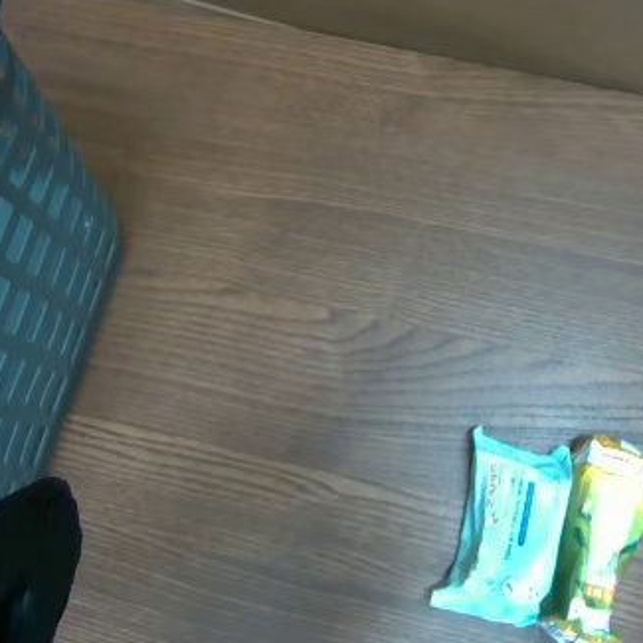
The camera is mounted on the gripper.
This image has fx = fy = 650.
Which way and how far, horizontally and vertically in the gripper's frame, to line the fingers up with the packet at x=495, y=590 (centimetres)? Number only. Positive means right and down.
+6, +30
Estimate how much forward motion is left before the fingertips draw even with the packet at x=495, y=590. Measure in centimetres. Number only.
23
